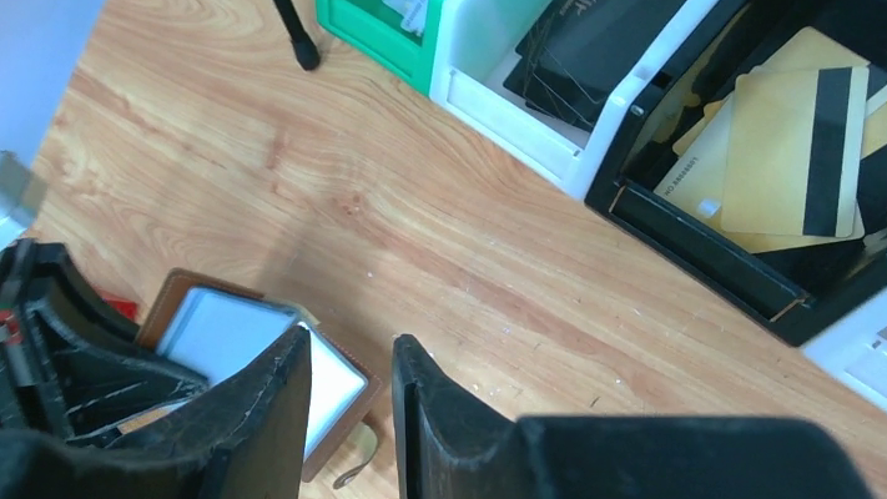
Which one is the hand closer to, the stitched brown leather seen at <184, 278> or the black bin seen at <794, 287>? the stitched brown leather
